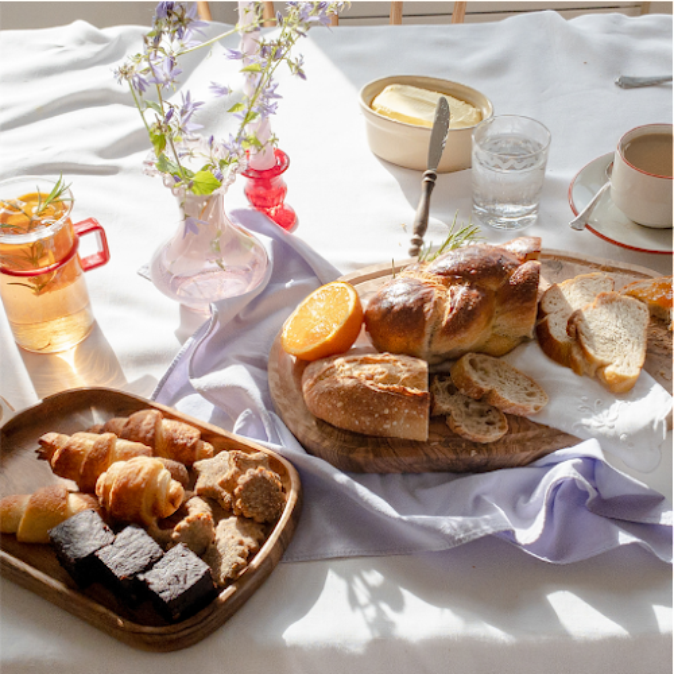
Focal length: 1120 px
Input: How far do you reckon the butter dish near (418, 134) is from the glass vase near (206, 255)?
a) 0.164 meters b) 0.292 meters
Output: b
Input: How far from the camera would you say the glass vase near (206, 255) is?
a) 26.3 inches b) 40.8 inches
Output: b
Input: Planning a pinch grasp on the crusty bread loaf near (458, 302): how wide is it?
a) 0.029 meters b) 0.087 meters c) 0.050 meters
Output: b
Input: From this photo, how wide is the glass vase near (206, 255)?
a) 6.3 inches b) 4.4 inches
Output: b
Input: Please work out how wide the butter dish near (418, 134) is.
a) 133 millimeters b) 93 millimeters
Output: a
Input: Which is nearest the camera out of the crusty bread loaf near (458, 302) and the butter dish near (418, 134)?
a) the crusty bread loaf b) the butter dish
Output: a
